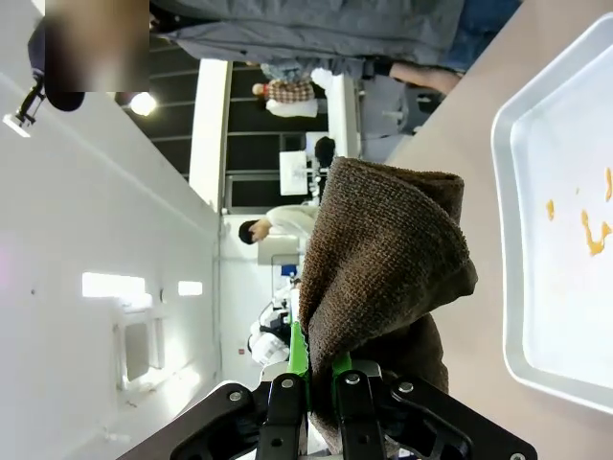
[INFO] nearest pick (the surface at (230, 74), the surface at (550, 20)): The surface at (550, 20).
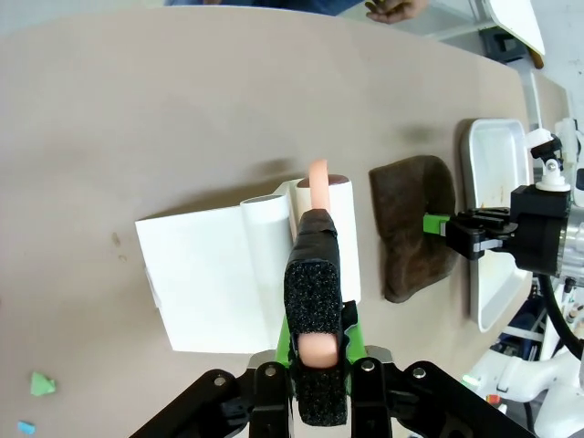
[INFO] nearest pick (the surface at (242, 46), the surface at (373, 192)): The surface at (242, 46).
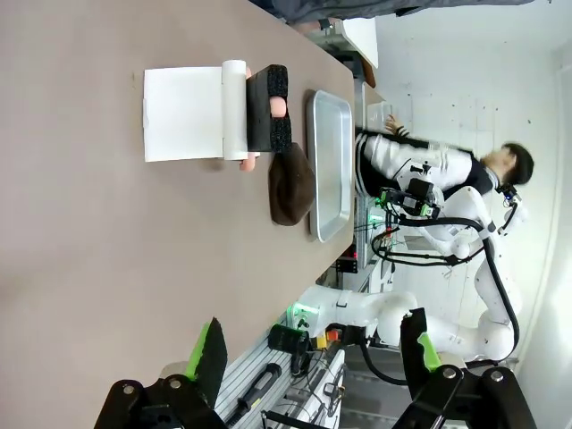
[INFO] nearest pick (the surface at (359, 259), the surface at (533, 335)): The surface at (359, 259).
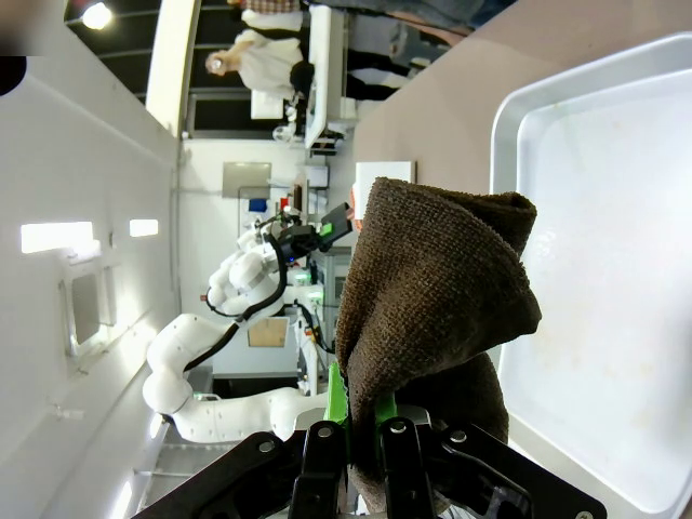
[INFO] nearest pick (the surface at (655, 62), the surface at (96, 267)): The surface at (655, 62).
